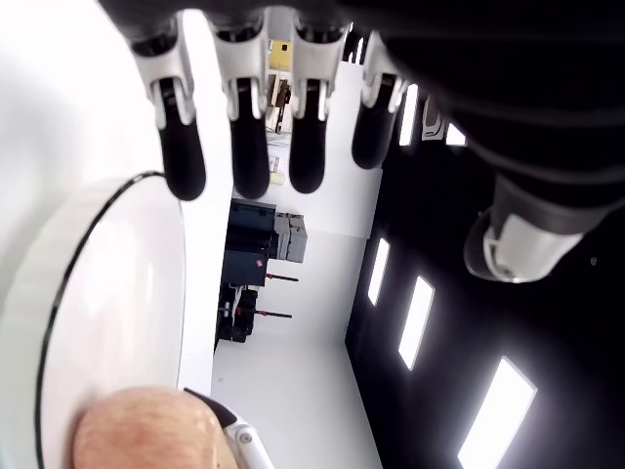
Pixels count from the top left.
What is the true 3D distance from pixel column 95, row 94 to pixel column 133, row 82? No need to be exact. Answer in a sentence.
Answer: I get 4 centimeters.
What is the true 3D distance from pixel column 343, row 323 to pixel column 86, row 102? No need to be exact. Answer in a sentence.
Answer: I get 526 centimeters.
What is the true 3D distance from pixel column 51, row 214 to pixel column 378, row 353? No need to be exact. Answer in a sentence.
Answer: I get 457 centimeters.
